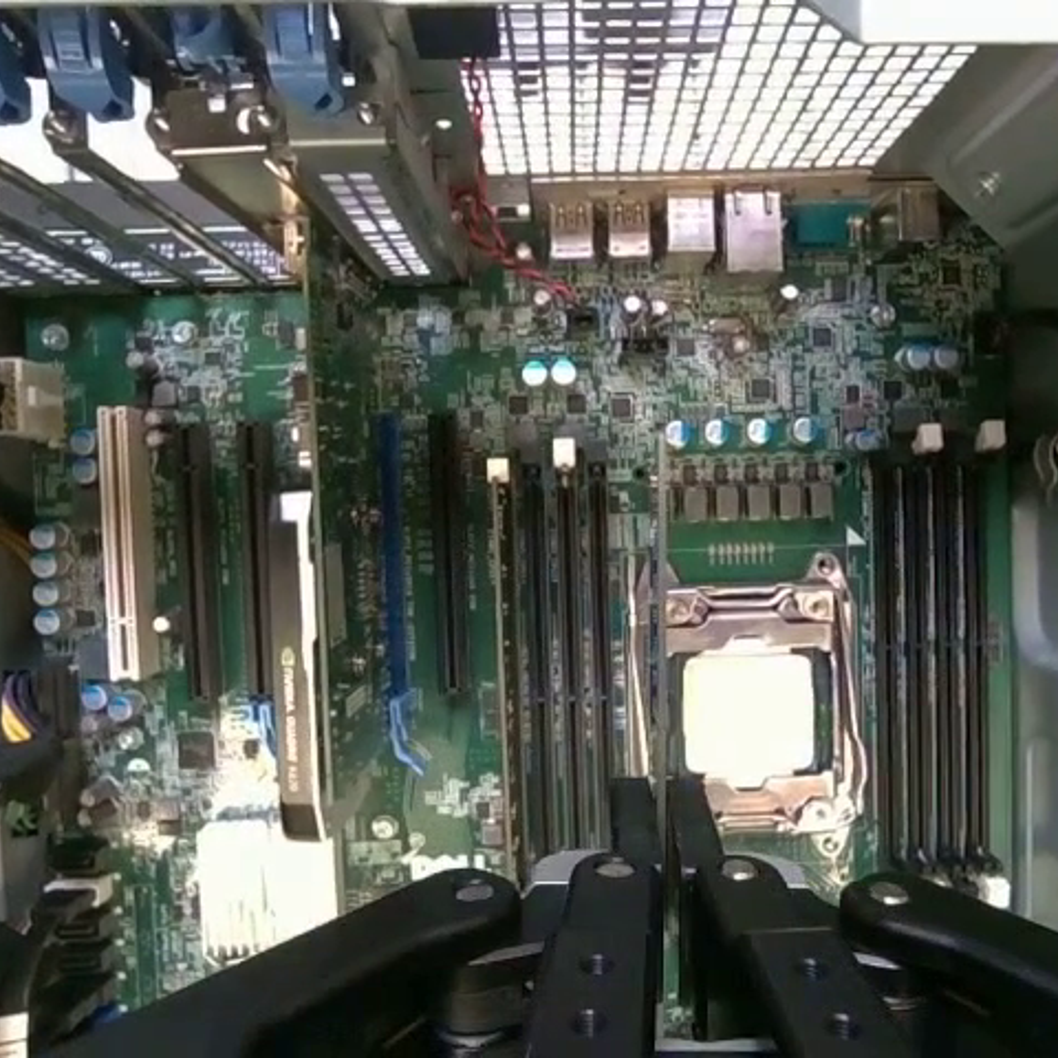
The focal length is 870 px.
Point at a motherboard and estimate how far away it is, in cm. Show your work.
Location: (457, 616)
Edges: (44, 637), (1007, 542)
Apparent span = √((1007 − 44)² + (637 − 542)²) = 968 px
Real span ≈ 31.9 cm
Distance from the camera = focal length × real span / apparent span = 870 × 31.9 / 968 = 28.7 cm
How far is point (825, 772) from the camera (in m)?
0.28
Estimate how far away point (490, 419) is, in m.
0.28
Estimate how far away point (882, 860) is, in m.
0.29
